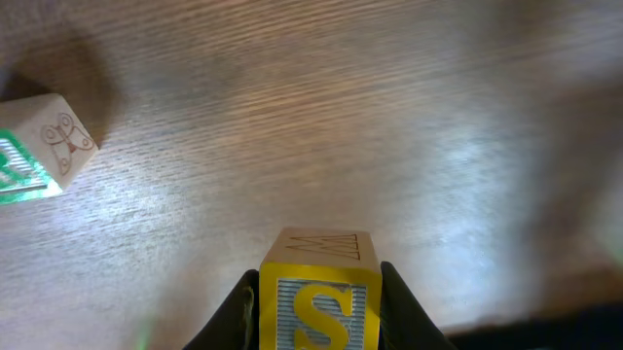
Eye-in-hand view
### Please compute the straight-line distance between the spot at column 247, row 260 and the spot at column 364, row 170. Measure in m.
0.096 m.

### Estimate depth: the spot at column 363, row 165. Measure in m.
0.158 m.

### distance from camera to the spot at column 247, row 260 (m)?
0.199 m.

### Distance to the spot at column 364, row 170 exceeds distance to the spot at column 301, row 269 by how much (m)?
0.086 m.

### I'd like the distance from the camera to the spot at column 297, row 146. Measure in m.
0.150 m.

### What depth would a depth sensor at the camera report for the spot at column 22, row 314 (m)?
0.225 m.

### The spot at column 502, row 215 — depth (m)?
0.185 m.

